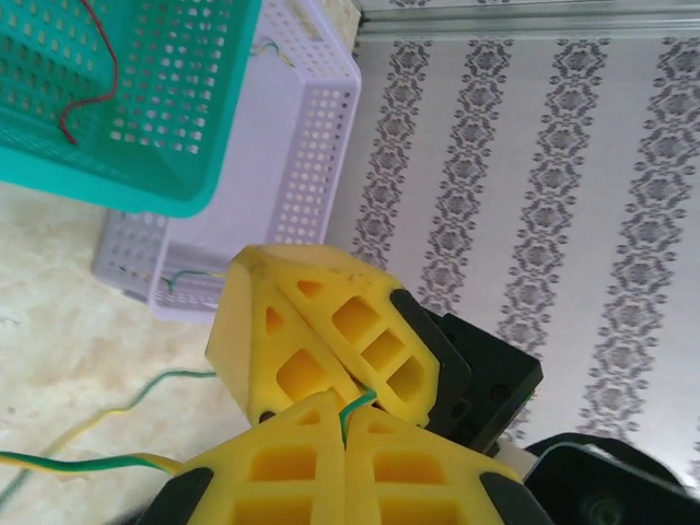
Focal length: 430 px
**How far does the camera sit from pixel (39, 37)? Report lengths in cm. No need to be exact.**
29 cm

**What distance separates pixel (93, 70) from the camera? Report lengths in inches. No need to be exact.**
13 in

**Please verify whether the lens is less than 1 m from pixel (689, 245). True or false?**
True

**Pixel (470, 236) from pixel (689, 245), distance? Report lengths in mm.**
287 mm

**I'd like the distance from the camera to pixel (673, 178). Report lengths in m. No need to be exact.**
0.58 m

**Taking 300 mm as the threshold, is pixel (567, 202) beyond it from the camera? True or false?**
True

